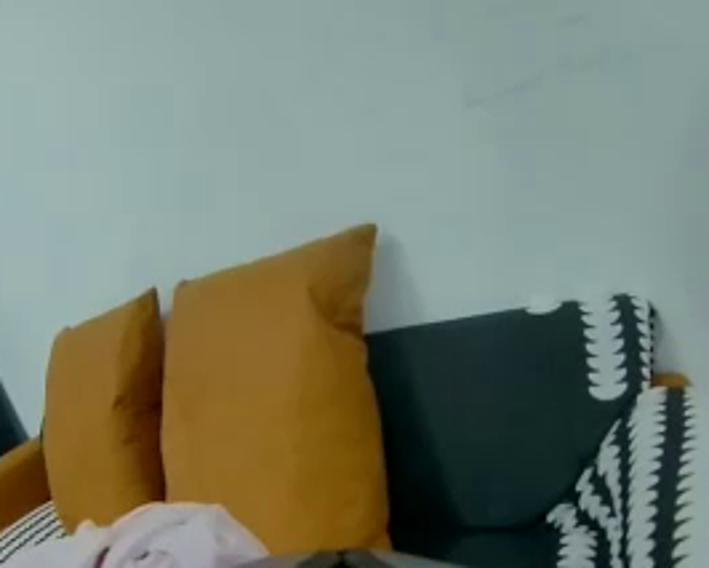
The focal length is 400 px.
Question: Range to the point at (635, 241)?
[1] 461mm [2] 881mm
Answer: [1] 461mm

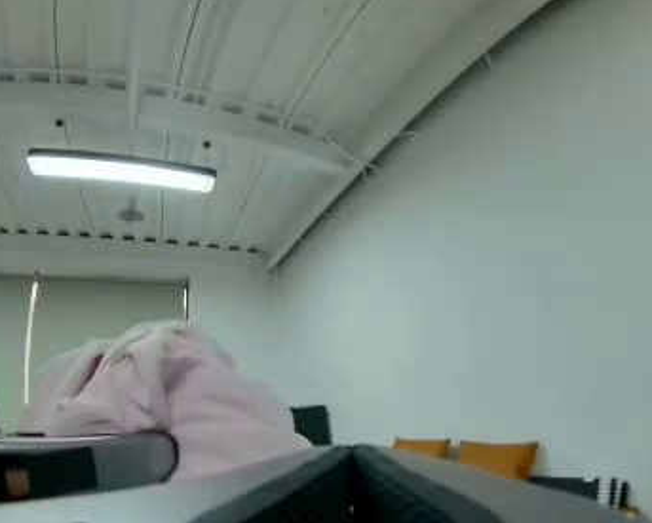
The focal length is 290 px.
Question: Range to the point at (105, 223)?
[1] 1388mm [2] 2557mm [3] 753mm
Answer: [2] 2557mm

